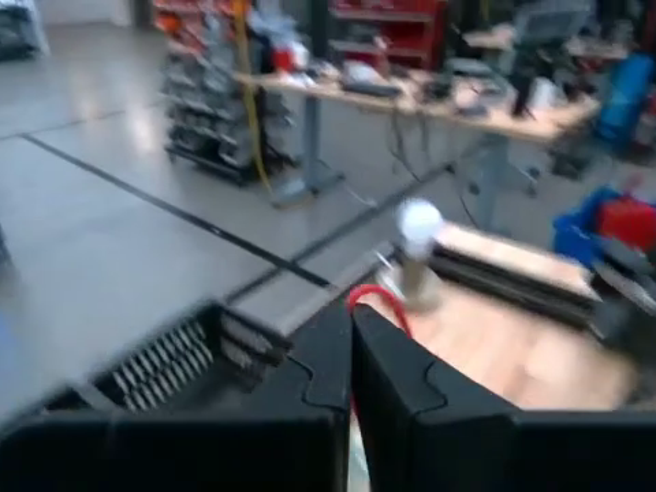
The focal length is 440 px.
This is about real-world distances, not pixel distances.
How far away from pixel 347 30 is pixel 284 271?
3.37 meters

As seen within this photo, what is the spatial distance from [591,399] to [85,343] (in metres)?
1.82

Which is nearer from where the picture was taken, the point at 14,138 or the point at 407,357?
the point at 407,357

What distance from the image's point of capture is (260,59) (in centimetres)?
243.9

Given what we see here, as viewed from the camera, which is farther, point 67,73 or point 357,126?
point 67,73

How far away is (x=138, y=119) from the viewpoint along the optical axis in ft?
14.06

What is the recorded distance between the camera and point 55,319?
189.6 centimetres

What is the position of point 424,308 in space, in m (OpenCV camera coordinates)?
(0.142, 0.092, 0.660)

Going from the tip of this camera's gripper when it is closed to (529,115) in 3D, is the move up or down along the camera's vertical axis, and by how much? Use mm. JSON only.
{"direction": "up", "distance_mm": 538}

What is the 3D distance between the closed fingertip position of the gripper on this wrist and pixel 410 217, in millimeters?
522

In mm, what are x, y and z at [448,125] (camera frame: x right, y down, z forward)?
(488, -489, 1817)

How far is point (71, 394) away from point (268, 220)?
237.5cm

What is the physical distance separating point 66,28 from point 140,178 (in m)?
4.13

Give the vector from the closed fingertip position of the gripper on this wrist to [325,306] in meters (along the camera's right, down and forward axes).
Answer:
(-0.009, 0.068, 0.535)

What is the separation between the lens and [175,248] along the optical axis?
7.807 ft

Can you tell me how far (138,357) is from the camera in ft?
0.99

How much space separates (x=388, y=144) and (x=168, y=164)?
1.78 meters

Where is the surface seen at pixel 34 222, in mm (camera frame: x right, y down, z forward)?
(-1806, -147, 2637)

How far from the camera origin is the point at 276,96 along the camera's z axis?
3056mm

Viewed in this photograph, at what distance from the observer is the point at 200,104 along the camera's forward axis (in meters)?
2.95

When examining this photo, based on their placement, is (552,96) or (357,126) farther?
(357,126)

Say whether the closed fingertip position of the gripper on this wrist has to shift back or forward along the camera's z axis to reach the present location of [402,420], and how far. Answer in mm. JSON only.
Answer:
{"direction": "back", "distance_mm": 46}

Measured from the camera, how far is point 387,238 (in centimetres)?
246.1

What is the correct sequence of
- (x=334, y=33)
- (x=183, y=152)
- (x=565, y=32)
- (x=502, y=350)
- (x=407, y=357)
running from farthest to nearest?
1. (x=334, y=33)
2. (x=183, y=152)
3. (x=565, y=32)
4. (x=502, y=350)
5. (x=407, y=357)

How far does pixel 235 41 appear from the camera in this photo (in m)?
2.54

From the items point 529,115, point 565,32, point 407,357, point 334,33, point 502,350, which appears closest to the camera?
point 407,357

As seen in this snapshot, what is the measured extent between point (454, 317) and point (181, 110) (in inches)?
120.55
